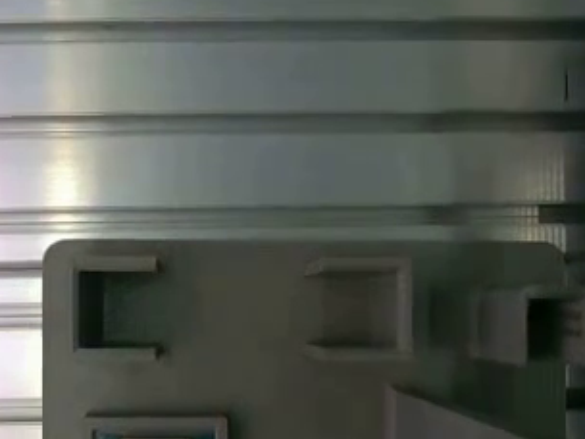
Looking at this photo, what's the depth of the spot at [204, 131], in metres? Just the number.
0.322
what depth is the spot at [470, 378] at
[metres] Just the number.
0.323
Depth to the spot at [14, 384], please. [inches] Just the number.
11.8
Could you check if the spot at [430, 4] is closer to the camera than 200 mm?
No.
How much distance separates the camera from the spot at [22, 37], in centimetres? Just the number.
31.5
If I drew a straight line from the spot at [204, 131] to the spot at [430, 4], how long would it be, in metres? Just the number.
0.111
